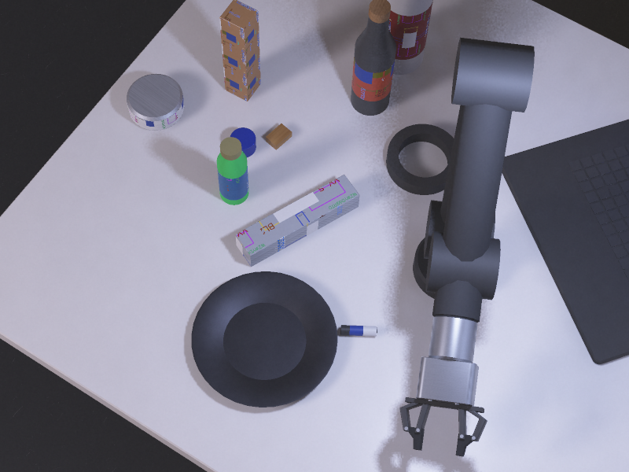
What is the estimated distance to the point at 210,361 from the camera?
5.524 feet

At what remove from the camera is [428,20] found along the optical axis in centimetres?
182.4

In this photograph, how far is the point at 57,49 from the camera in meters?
3.04

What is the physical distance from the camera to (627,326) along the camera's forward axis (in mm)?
1720

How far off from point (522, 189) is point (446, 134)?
141mm

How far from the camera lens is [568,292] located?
1.74 meters

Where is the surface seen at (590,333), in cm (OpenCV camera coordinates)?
(38.5, 13.7, 171.4)

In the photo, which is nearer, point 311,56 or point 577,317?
point 577,317

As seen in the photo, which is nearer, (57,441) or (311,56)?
(311,56)

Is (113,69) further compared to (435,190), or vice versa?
(113,69)

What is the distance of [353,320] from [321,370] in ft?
0.31

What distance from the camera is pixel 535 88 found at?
6.272 ft

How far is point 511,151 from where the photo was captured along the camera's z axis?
6.100 ft

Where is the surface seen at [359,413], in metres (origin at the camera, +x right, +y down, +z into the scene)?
(0.061, 0.241, 1.667)

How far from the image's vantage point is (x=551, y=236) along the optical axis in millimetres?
1782

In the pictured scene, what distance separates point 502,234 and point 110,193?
0.58 m

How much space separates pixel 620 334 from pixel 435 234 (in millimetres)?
334
